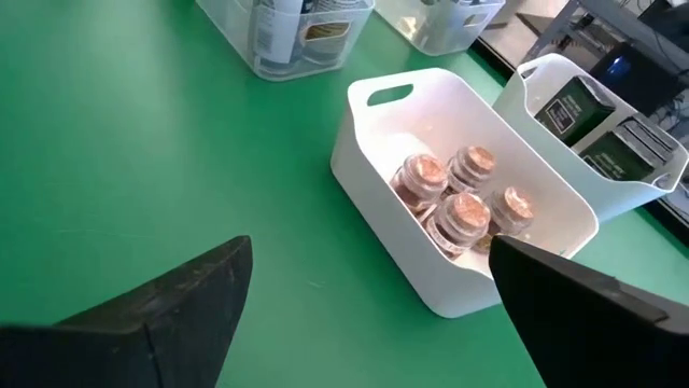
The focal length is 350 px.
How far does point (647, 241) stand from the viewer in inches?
16.60

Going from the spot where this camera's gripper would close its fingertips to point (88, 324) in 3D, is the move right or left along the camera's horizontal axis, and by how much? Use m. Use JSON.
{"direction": "left", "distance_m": 0.052}

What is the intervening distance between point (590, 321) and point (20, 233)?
0.961ft

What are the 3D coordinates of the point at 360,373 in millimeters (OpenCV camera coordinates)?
(10, 119, 233)

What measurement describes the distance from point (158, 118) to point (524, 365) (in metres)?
0.366

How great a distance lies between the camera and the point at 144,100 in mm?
307

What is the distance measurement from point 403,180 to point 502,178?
0.110 meters

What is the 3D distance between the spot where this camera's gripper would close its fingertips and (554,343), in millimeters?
51

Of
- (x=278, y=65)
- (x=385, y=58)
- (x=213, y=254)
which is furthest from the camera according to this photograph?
(x=385, y=58)

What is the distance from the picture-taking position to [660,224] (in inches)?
17.80

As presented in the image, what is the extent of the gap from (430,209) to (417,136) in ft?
0.401

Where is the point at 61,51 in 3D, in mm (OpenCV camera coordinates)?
(-254, -129, 310)

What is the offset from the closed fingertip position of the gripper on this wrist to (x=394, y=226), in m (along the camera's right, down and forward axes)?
(0.028, 0.006, 0.162)

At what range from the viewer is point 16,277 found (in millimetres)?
204

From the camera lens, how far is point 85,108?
28.4 cm

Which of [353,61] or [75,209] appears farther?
[353,61]

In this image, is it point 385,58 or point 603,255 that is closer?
point 603,255

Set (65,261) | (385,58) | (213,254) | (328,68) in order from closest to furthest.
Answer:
(213,254) < (65,261) < (328,68) < (385,58)

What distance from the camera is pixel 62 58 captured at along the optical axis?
0.305 m

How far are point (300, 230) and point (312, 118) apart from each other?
13.4 cm

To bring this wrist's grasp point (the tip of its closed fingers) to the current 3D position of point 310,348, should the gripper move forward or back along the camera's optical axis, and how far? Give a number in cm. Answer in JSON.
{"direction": "forward", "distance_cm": 12.3}

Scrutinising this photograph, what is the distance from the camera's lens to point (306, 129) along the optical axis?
349 mm

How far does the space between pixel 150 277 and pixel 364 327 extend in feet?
0.490

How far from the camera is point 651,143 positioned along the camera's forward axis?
0.375 metres

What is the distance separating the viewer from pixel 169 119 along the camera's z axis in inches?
11.97

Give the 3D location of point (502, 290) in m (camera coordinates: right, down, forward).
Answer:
(0.046, 0.028, 0.101)

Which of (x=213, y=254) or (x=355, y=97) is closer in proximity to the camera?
(x=213, y=254)
